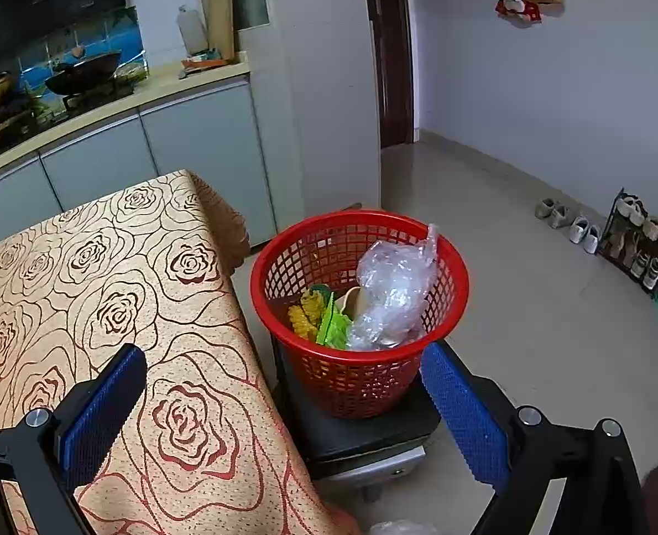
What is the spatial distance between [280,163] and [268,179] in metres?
0.166

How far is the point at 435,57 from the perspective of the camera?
1827 millimetres

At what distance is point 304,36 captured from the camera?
75.9 cm

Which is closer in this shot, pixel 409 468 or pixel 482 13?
pixel 409 468

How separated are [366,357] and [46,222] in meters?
0.567

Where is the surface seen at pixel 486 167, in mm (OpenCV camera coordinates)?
(1009, -603, 1917)

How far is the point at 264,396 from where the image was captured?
21.7 centimetres

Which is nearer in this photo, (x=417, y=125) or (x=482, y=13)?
(x=482, y=13)

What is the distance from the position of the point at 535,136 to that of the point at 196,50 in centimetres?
177.9

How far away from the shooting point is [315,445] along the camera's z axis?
0.364m

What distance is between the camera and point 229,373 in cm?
23.1

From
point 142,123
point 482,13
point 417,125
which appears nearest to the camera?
point 142,123

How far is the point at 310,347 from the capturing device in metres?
0.253

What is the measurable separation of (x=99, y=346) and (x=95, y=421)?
0.771ft

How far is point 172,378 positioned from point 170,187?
35.5 centimetres

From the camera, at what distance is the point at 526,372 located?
91.1 centimetres

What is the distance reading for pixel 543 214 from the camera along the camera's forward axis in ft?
4.833

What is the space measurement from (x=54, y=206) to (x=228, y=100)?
688 mm

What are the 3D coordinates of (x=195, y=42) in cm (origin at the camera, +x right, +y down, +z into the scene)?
(-55.4, -98.6, 116.6)

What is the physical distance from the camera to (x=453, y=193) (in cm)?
172.6

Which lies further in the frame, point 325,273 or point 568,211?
point 568,211

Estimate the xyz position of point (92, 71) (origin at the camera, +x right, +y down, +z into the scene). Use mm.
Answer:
(-788, -673, 811)

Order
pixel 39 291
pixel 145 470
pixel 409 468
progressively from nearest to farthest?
pixel 145 470, pixel 39 291, pixel 409 468
